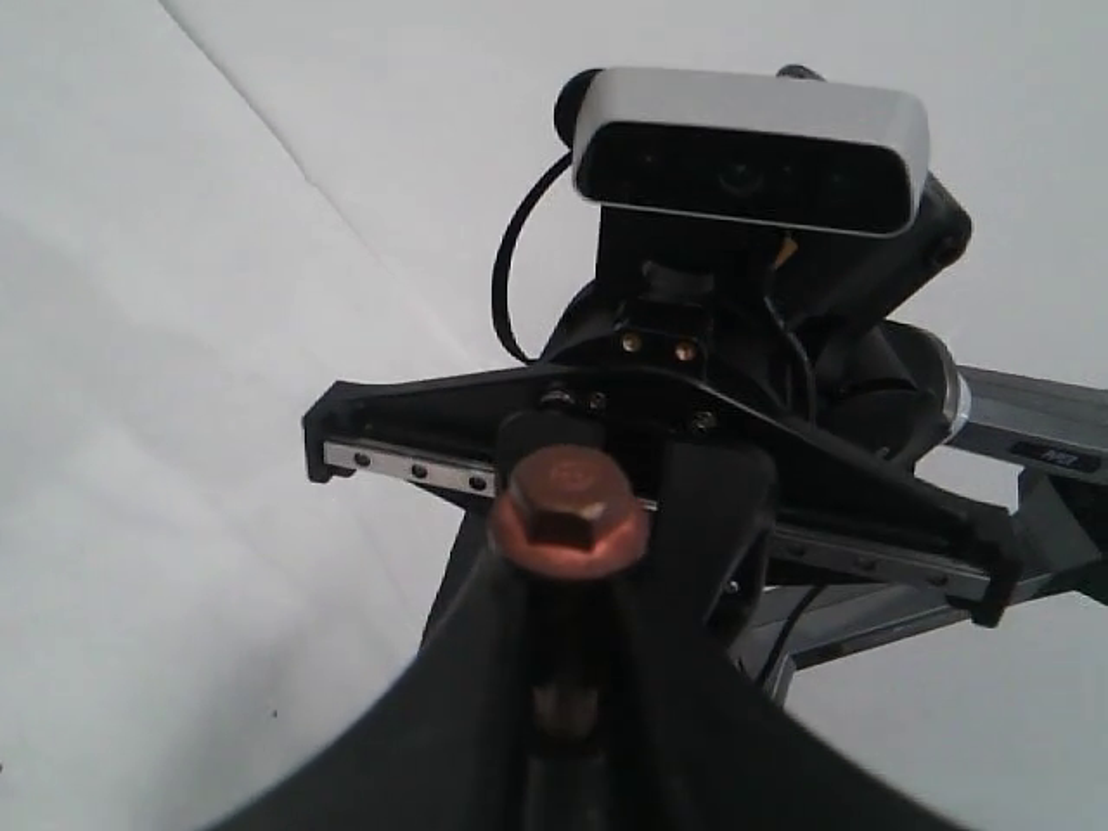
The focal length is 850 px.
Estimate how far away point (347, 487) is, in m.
0.554
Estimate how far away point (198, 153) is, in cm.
62.4
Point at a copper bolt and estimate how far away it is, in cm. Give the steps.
Location: (566, 520)
Edges: (490, 512), (644, 512)
Size in the image = 644 - 490 = 154 px
Physical size ~ 1.9 cm
Depth = focal length * physical size / size in the image = 850 * 1.9 / 154 = 10.5 cm
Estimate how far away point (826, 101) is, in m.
0.178
